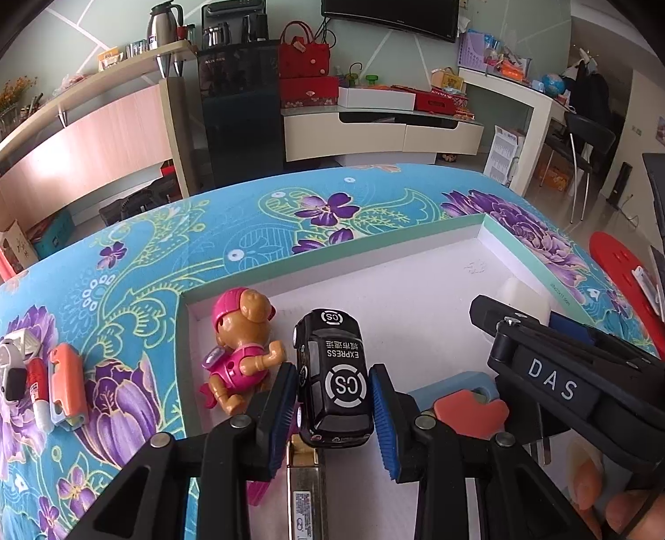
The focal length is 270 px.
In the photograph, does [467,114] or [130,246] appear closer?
[130,246]

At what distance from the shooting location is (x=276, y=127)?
103.2 centimetres

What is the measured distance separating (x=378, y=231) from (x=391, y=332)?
11.6cm

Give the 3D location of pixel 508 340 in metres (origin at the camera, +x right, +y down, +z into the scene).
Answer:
(0.064, 0.024, 0.082)

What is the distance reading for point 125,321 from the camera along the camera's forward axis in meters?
0.176

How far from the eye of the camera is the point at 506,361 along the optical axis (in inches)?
3.18

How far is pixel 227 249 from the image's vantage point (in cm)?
23.4

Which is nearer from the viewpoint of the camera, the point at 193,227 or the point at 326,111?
the point at 193,227

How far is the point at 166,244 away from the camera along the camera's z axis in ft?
0.779

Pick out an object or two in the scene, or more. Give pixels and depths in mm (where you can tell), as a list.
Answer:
- pink-clad toy puppy [240, 354]: 135 mm
- black toy car [331, 368]: 106 mm
- red-white tube [39, 394]
- watch [10, 368]

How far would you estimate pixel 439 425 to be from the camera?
7.1 cm

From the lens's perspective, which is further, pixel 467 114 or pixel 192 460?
pixel 467 114

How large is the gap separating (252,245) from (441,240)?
0.575 ft

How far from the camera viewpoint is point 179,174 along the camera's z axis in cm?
75.9

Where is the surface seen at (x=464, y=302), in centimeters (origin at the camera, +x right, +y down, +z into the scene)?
(10.5, 2.4, 19.7)

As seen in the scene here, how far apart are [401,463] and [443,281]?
17.5cm

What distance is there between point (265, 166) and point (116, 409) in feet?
3.809

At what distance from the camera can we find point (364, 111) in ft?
3.809
